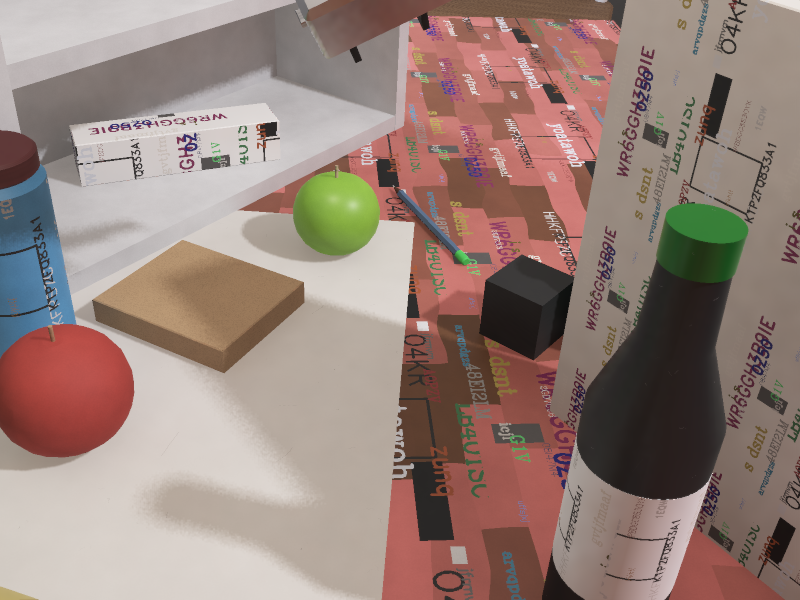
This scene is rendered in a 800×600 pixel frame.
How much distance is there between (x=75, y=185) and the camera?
781 millimetres

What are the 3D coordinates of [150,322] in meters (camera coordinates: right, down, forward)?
(-0.173, 0.016, 0.616)

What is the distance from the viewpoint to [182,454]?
21.29 inches

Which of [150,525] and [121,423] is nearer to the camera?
[150,525]

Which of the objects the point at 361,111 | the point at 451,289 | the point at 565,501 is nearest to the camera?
the point at 565,501

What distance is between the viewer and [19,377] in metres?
0.49

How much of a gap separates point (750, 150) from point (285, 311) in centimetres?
35.6

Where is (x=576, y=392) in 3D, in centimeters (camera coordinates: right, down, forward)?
(11.1, 5.8, 56.0)

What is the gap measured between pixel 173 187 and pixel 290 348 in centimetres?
23.9

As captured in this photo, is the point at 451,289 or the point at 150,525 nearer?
the point at 150,525

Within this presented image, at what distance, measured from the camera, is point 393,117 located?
938 millimetres

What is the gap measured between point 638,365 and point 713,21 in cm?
16.4

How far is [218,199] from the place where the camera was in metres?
0.77

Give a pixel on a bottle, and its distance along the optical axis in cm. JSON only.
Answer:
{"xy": [651, 424], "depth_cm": 35.8}

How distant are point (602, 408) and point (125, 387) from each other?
0.940 feet

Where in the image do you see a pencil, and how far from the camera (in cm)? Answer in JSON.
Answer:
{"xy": [433, 227], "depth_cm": 76.9}

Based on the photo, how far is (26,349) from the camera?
50.3 centimetres

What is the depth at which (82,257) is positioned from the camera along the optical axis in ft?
2.25

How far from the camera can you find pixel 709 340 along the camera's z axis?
1.136 feet
